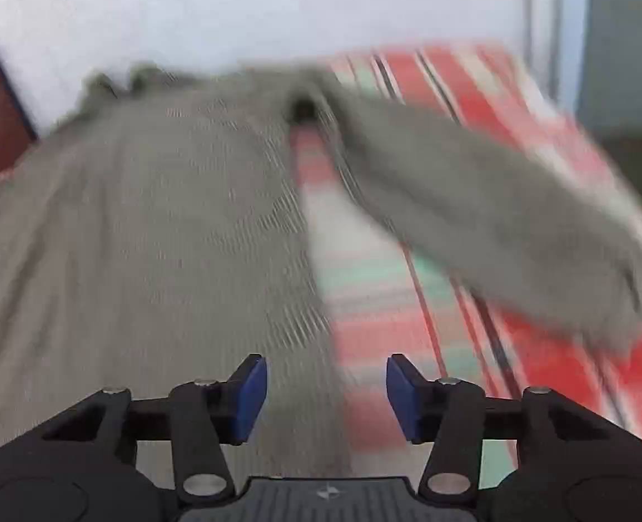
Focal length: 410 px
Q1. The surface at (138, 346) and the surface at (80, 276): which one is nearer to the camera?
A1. the surface at (138, 346)

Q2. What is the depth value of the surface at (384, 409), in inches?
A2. 8.0 inches

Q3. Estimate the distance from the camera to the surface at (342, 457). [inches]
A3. 7.6 inches

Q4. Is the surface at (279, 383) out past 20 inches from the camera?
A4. no

